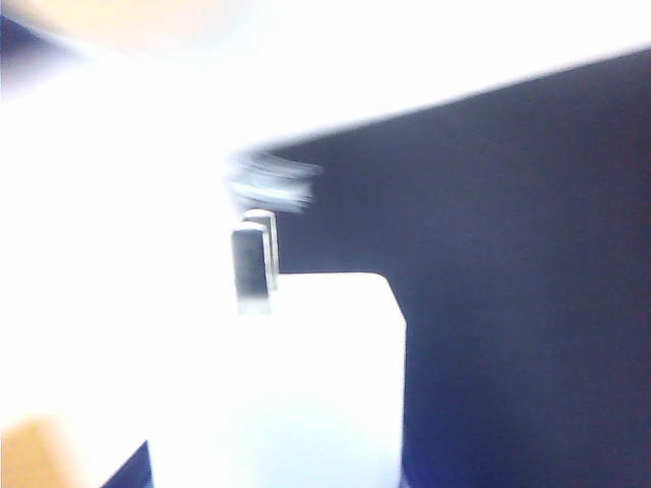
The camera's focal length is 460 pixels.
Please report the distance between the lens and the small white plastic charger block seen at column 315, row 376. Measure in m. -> 0.078
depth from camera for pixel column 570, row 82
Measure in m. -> 0.197
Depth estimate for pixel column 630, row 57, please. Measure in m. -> 0.192
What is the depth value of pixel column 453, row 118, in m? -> 0.209
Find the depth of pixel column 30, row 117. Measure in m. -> 0.259
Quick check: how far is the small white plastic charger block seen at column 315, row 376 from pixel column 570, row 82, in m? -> 0.182
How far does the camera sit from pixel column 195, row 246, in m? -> 0.243
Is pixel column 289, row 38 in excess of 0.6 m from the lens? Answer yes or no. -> no
